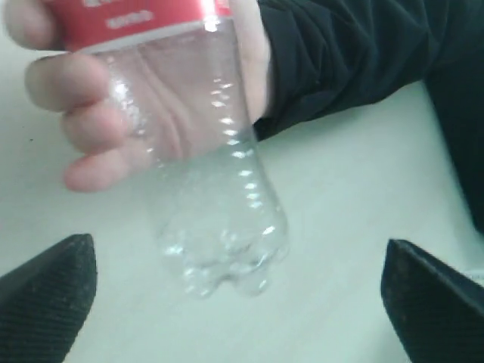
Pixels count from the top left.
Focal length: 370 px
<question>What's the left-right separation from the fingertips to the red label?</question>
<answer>53mm left</answer>
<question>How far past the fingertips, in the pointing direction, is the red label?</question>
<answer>approx. 35mm</answer>
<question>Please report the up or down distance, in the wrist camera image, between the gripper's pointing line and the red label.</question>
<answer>72mm up</answer>
